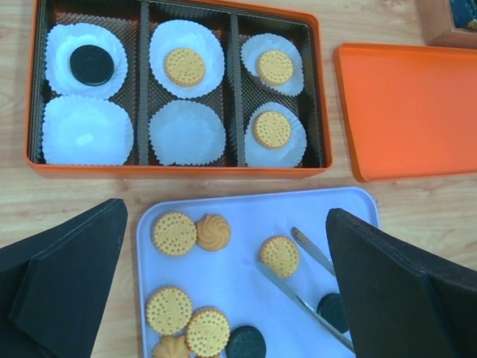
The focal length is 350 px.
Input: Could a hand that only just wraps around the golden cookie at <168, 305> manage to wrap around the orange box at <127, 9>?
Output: no
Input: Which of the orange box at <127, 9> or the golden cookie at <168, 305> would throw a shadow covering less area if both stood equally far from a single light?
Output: the golden cookie
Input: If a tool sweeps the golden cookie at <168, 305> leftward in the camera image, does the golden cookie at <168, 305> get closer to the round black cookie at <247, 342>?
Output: no
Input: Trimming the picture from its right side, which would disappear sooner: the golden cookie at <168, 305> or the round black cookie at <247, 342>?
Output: the round black cookie
